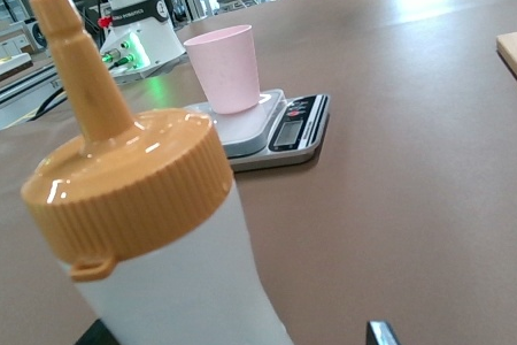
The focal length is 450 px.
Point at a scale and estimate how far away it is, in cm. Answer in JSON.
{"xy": [279, 132], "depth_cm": 45.8}
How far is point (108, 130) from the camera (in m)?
0.111
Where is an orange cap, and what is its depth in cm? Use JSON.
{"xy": [124, 190], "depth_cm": 9.4}
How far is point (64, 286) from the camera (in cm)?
35.4
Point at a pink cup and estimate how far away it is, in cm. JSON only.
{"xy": [221, 53], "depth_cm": 45.3}
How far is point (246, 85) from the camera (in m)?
0.483
